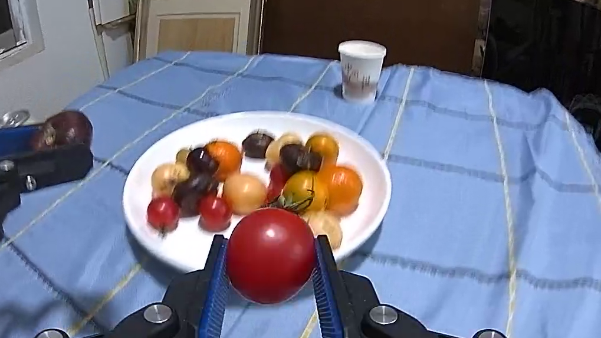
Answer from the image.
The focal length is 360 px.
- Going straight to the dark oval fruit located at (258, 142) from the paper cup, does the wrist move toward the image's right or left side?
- left
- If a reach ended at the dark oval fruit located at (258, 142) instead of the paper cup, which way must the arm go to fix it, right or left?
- right
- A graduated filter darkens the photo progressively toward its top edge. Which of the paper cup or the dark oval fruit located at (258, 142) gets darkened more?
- the paper cup
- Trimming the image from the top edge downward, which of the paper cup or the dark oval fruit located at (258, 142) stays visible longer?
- the dark oval fruit
